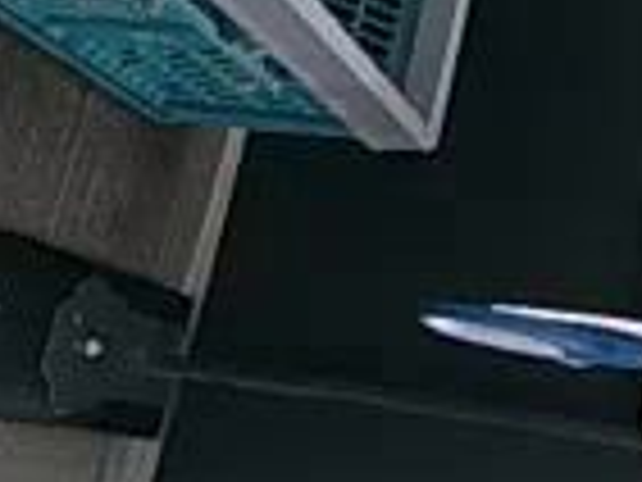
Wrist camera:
- Depth to point column 357, row 420, please.
(A) 1981 mm (B) 814 mm (C) 521 mm (D) 1270 mm
- (C)
- How far from the camera would you say point column 594, row 202 is?
(A) 703 mm (B) 484 mm (C) 333 mm
- (B)
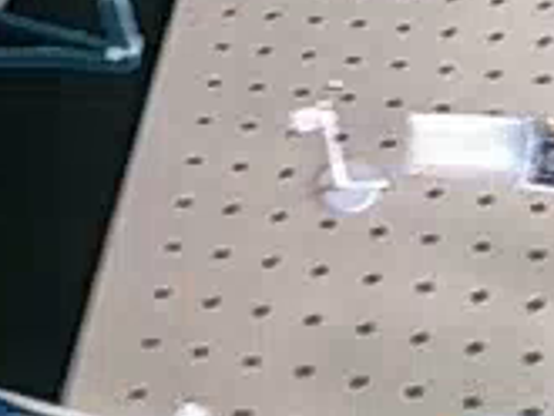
- Depth to point column 25, row 35, please.
(A) 1019 mm (B) 466 mm (C) 213 mm
- (B)
- How far from the camera would you say the pegboard at pixel column 458, row 343 is?
(A) 405 mm (B) 244 mm
- (A)
